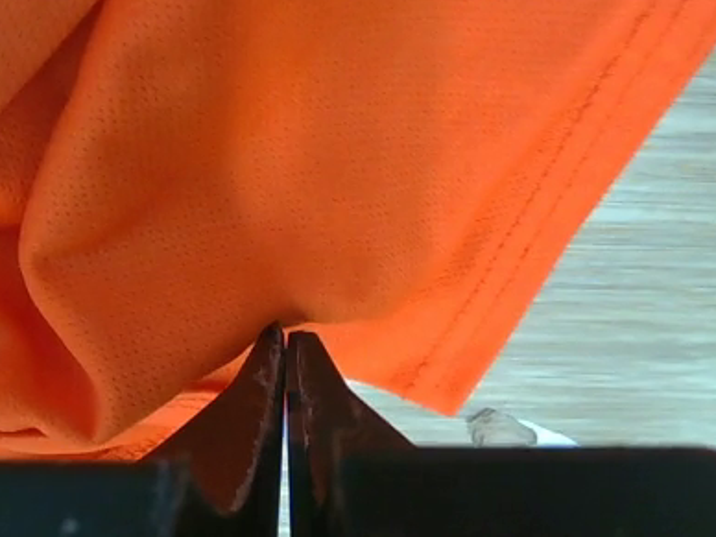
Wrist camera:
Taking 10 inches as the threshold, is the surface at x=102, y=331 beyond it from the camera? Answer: no
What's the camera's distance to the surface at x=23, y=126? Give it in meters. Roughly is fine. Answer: Close to 0.11 meters.
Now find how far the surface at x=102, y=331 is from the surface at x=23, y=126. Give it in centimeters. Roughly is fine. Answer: 4 centimeters or so.
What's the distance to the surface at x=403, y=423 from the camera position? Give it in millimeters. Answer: 203 millimeters or so.
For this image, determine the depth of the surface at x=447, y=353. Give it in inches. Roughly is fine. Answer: Roughly 7 inches from the viewpoint.
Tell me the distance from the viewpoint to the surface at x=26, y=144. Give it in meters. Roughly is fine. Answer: Roughly 0.12 meters.
